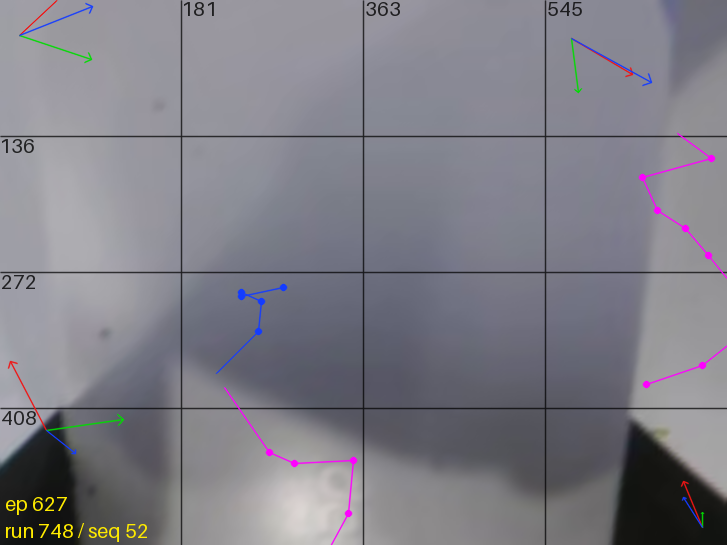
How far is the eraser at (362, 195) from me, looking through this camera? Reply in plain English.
95 mm or so.
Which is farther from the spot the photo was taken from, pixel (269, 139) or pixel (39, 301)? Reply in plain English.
Probably pixel (39, 301).
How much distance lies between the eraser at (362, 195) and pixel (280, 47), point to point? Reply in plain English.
Best guess: 17 mm.
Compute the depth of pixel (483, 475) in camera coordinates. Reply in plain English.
Roughly 101 mm.
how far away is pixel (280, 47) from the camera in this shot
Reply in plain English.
Estimated at 92 mm.
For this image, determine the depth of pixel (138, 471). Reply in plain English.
Depth: 101 mm.
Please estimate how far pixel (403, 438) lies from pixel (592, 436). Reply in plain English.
Just about 21 mm.
